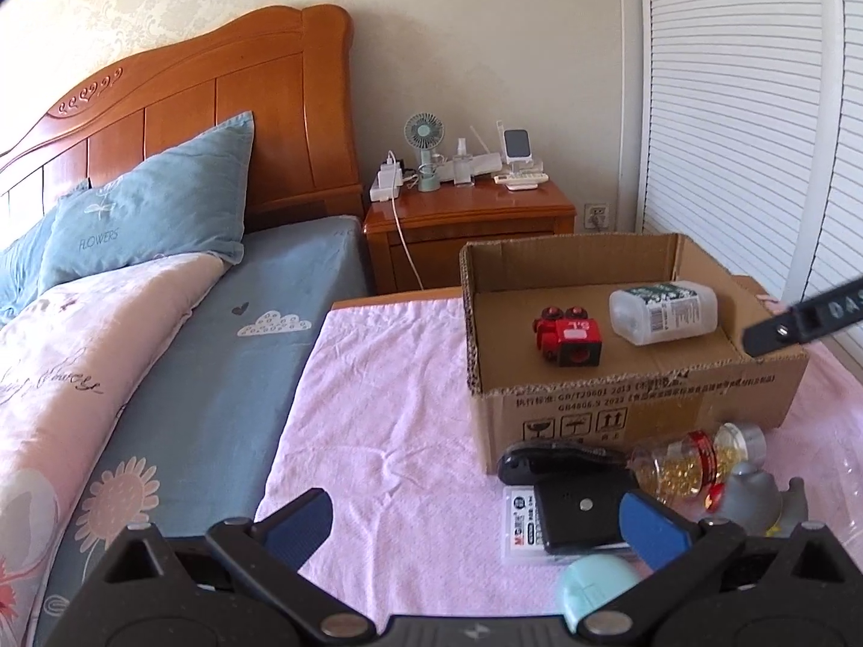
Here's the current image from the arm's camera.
Input: To put the red toy car dead centre, is aiming the camera a bit more to the left the correct fix?
Output: no
Input: Suppose the red toy car gets bumped rightward in the photo. Does that move it toward the centre?
Output: no
